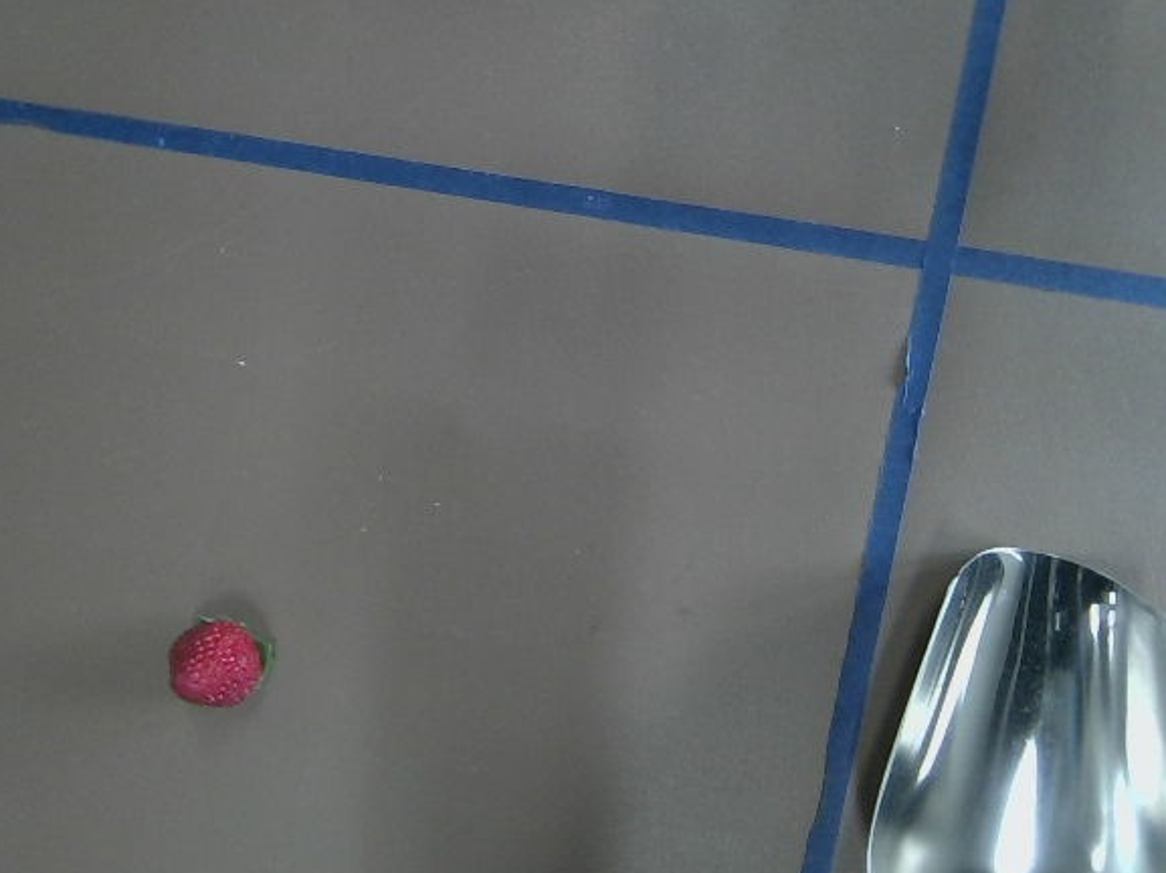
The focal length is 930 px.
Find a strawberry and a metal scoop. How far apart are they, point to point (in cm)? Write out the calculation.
Strawberry: pixel (219, 661), depth: about 32.4 cm
Metal scoop: pixel (1031, 815), depth: about 30.2 cm
Gap in the image plane: about 27.4 cm
Depth gap = 32.4 - 30.2 = 2.2 cm
Distance = sqrt(gap in the image plane^2 + depth gap^2) = sqrt(27.4^2 + 2.2^2) = 27.5 cm
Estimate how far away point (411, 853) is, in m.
0.34
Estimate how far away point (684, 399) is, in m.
0.33
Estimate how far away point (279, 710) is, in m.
0.35
